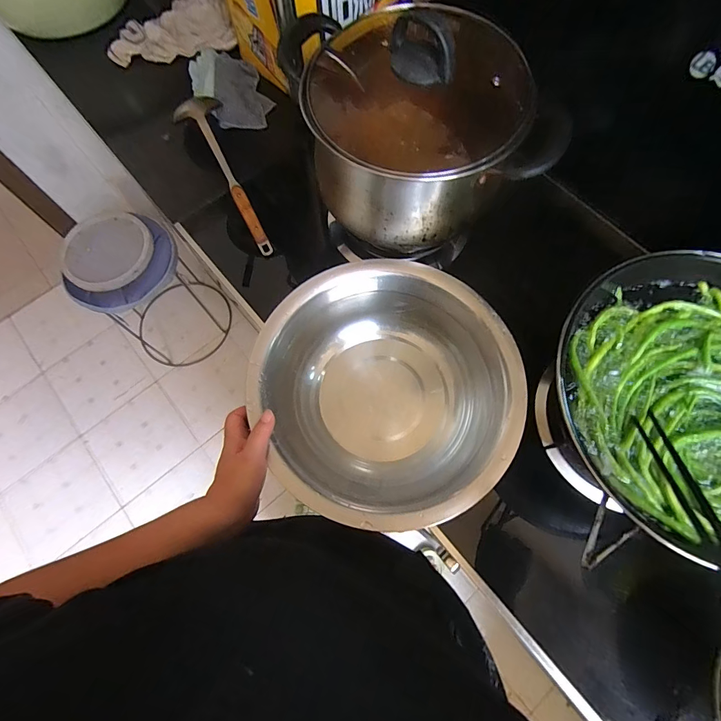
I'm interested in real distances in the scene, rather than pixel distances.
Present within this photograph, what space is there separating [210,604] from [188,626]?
0.078 ft

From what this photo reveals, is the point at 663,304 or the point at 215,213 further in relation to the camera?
the point at 215,213

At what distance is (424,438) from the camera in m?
0.491

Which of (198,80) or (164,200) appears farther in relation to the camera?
(164,200)

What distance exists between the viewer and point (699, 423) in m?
0.384

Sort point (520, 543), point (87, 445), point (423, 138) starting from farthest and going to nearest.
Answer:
point (87, 445), point (520, 543), point (423, 138)

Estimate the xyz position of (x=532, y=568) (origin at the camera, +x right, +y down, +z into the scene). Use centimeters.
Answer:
(29.5, 35.7, 64.8)

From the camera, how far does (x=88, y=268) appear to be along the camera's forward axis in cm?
103.8

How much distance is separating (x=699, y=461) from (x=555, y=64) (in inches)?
23.65

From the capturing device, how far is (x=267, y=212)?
130.2 cm

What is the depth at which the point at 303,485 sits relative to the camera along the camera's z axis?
39.4cm

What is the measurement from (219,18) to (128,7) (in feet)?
1.057

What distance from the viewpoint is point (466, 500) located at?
0.380m

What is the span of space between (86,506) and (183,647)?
118.4 cm

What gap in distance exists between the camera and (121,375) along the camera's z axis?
1.415 metres

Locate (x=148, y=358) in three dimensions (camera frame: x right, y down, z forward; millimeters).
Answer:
(-794, -8, 1414)

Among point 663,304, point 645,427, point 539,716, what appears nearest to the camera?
point 645,427

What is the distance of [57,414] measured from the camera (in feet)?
4.512

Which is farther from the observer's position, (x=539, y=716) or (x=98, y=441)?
(x=98, y=441)

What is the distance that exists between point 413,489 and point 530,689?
106.8 centimetres

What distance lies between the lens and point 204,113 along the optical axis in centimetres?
65.1

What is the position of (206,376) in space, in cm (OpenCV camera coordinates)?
(-56.7, 6.0, 138.5)

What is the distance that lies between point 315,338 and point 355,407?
10.7 cm
